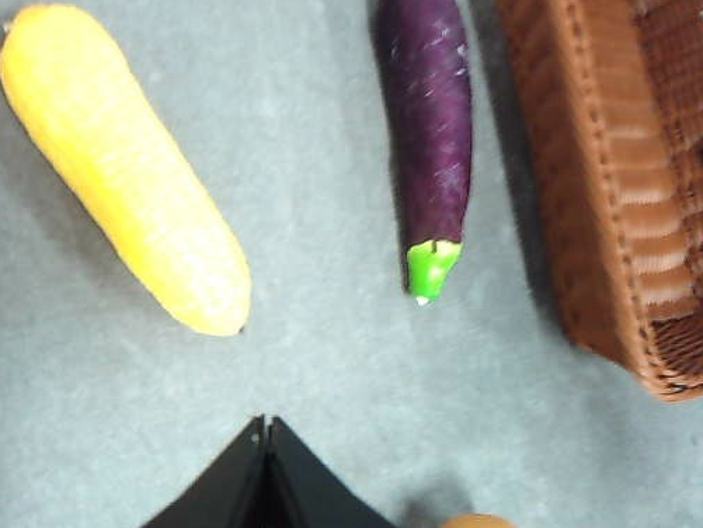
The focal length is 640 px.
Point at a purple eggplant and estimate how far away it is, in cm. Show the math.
Location: (424, 113)
Edge pixels: (393, 141), (471, 131)
Span in pixels = √((471 − 393)² + (141 − 131)²) = 79 px
True span ≈ 3.9 cm
Distance = focal length × true span ÷ span in pixels = 640 × 3.9 ÷ 79 = 31.6 cm
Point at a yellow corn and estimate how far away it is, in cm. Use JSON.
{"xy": [122, 169], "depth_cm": 22.7}
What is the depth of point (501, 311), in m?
0.36
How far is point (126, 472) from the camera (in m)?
0.24
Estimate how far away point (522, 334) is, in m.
0.36
